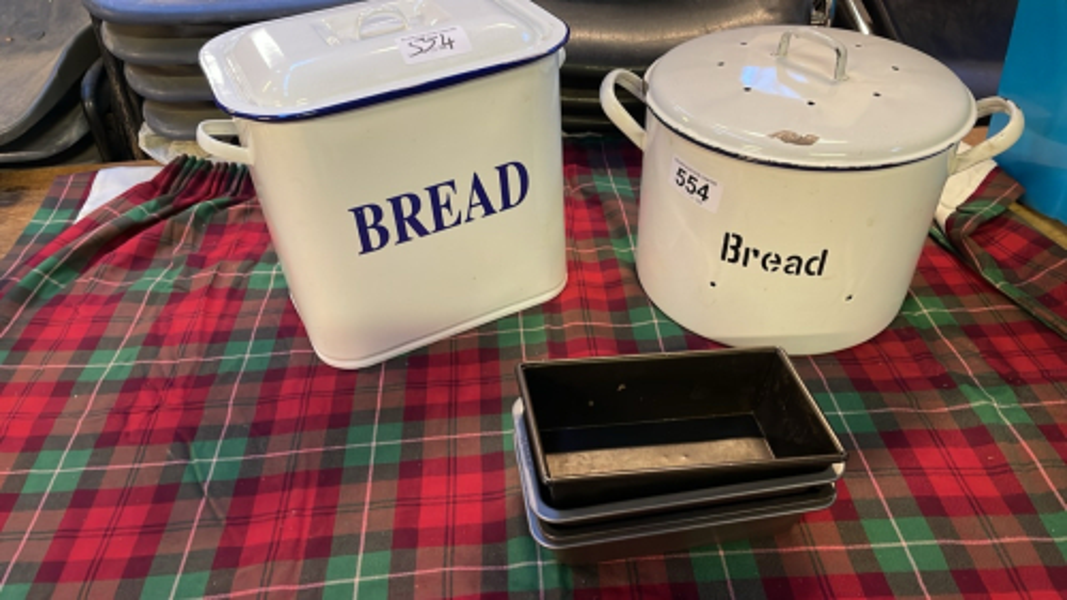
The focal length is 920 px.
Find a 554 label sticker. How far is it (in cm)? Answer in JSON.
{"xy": [434, 45], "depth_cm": 78.5}
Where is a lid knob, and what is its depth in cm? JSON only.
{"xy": [818, 39], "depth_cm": 84.1}
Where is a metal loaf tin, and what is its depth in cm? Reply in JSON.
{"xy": [671, 425], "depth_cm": 83.1}
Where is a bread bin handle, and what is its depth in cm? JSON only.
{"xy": [617, 105], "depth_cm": 91.6}
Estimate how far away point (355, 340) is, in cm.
90.2
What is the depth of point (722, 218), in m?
0.84
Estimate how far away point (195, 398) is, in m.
0.89
